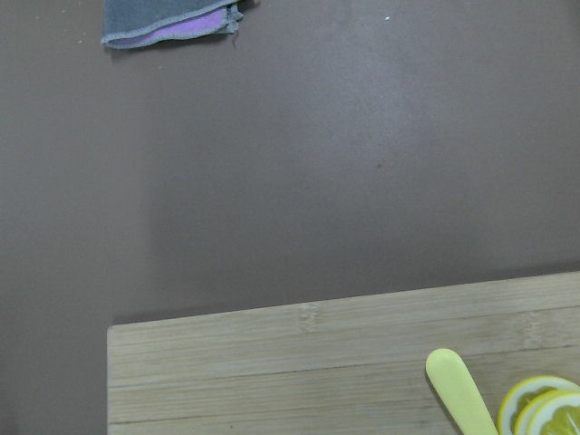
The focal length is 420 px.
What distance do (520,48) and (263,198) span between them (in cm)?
22.2

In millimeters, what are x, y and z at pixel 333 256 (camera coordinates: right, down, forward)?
(30, 29, 299)

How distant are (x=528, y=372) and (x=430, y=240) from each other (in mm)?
98

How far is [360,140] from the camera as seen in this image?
31.6 cm

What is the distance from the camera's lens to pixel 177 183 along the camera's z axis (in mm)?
332

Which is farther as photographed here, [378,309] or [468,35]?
[468,35]

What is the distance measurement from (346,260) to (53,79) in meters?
0.303

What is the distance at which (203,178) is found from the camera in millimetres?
329

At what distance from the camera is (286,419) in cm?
26.5

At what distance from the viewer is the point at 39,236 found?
1.116 ft

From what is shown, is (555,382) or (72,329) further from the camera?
(72,329)

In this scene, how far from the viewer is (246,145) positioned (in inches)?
12.96

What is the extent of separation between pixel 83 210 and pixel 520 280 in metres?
0.324

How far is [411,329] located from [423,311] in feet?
0.045

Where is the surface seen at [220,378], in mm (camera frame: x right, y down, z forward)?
(-47, 107, 277)

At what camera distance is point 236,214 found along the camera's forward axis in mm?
318

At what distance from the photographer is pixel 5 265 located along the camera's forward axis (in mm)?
339

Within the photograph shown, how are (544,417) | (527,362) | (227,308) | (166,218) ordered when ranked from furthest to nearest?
(166,218) > (227,308) > (527,362) > (544,417)

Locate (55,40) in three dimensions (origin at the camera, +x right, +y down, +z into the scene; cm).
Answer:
(-21.5, -16.1, 38.2)

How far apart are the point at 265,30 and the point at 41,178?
226mm

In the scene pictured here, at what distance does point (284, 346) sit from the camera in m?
0.275

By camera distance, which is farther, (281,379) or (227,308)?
(227,308)

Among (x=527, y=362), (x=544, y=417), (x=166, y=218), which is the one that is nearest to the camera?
(x=544, y=417)
